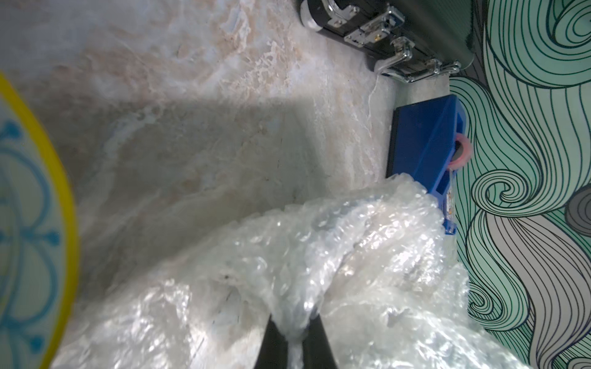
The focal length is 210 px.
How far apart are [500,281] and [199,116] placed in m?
0.812

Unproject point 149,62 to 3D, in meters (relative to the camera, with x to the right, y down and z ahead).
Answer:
(-0.071, -0.059, 0.104)

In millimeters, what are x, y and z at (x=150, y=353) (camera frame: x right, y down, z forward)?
(-72, 79, 105)

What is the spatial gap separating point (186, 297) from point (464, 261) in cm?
76.4

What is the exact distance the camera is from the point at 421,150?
0.808ft

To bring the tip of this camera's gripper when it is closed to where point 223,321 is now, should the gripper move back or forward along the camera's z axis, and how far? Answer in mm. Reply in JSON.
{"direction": "forward", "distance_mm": 34}

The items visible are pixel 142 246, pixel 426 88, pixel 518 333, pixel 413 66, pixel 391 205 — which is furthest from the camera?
pixel 518 333

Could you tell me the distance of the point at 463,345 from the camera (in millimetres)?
113

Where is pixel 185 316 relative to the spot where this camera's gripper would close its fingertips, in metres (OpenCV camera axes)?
(-0.060, 0.017, 0.020)

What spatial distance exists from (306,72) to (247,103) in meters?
0.065

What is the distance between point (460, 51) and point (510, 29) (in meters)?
0.328

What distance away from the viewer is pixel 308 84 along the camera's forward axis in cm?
17.3

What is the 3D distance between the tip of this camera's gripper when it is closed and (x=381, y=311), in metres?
0.051

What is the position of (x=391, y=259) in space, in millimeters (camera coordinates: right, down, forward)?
(59, 41, 122)

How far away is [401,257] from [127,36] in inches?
7.16

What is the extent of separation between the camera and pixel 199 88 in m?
0.119

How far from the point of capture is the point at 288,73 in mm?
160

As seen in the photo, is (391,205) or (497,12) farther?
(497,12)

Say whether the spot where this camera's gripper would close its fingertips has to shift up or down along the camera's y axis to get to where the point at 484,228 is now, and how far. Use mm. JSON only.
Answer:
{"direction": "down", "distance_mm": 54}

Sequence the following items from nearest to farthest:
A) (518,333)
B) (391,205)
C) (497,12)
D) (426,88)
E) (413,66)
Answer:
(391,205)
(413,66)
(426,88)
(497,12)
(518,333)

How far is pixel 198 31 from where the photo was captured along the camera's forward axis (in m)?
0.118

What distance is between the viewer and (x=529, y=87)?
1.395ft

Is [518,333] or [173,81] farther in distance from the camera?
[518,333]

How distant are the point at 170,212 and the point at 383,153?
23.9cm

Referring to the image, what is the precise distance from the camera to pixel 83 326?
89mm

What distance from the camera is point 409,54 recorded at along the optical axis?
0.196m

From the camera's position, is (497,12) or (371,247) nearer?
(371,247)
